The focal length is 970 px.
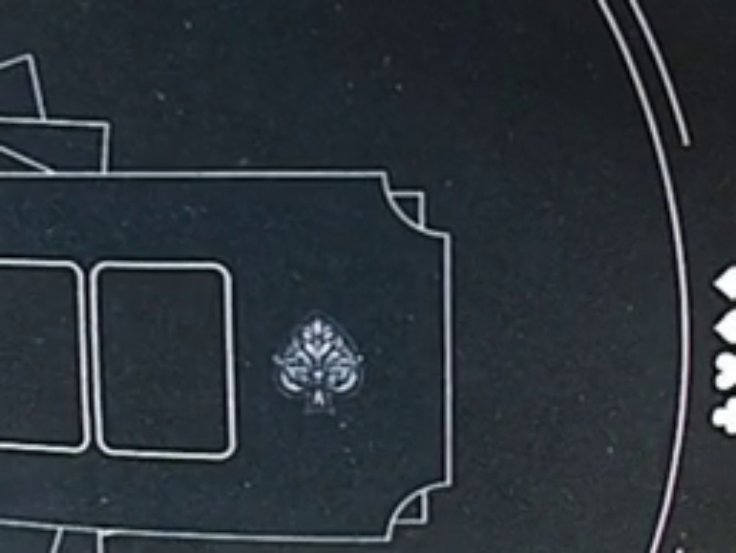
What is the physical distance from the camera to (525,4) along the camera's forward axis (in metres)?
0.215

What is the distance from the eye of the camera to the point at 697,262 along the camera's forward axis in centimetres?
21.8

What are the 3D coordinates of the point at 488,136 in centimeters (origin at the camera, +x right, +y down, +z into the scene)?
(2.7, -3.2, 21.7)

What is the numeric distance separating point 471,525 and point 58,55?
0.481 ft

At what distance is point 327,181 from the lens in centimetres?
21.9

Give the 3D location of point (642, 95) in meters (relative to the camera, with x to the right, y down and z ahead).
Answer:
(0.064, -0.041, 0.216)

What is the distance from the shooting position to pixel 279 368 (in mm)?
223

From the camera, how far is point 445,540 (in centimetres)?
22.5

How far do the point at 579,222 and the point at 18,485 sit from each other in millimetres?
149

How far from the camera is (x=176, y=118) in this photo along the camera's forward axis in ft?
0.717

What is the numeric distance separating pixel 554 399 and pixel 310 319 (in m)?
0.059

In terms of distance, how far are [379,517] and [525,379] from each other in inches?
1.85

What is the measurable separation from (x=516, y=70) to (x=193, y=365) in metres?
0.101

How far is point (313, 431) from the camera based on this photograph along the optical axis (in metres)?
0.224

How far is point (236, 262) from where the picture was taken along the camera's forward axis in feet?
0.724

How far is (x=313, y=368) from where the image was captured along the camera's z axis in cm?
22.2

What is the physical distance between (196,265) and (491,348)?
2.75 inches

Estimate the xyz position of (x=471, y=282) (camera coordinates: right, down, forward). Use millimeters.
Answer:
(23, 1, 220)
